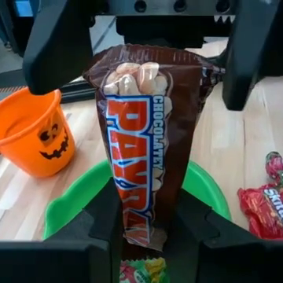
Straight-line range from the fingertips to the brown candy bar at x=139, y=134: 0.044 m.
